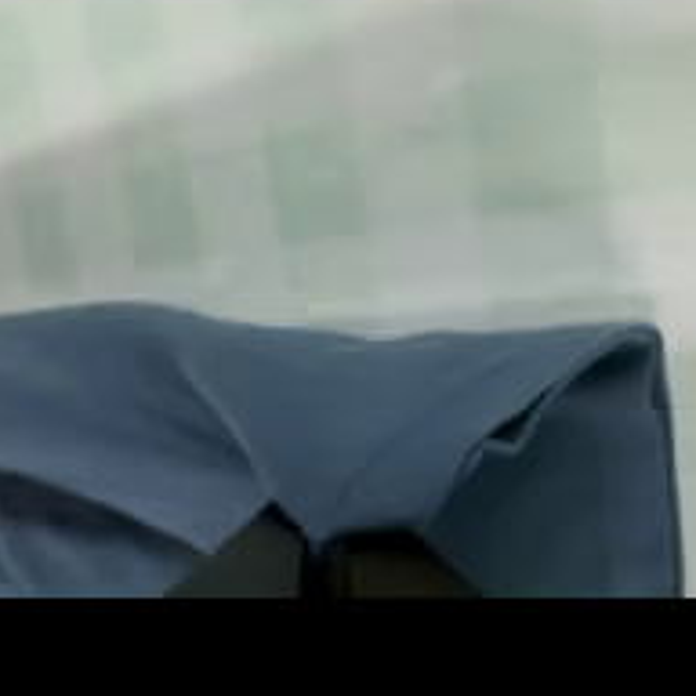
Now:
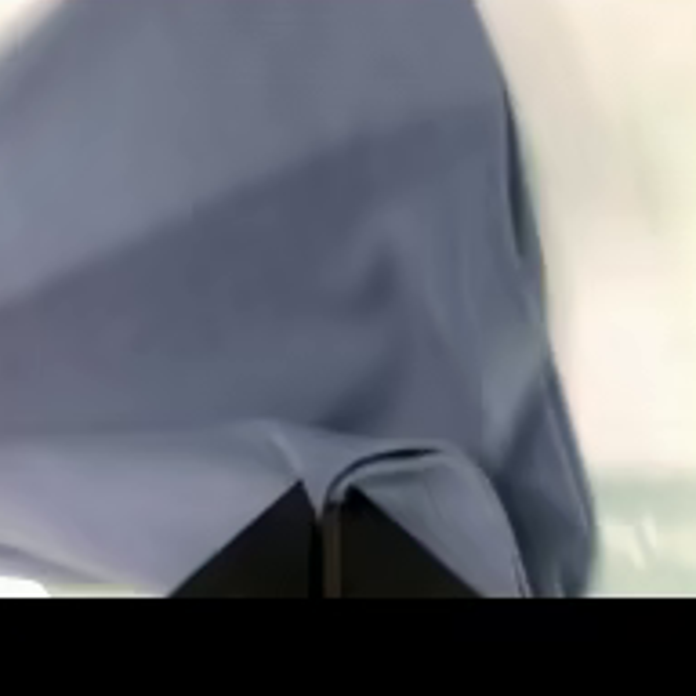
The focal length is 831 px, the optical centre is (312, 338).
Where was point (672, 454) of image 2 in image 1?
out of view
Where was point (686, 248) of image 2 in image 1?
out of view
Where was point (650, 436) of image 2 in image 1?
out of view
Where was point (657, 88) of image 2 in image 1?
out of view
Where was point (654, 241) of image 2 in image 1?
out of view
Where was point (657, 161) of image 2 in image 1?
out of view
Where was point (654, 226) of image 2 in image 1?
out of view
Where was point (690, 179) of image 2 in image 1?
out of view
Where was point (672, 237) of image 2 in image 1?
out of view
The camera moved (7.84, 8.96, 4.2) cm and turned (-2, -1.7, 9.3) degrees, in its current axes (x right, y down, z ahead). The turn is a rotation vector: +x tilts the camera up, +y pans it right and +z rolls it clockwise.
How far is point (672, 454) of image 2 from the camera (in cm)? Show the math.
Same point in image 1: out of view, so can't triangulate
Depth by eye ≈ 20.7 cm
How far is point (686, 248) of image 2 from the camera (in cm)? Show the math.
Same point in image 1: out of view, so can't triangulate
Depth by eye ≈ 18.8 cm
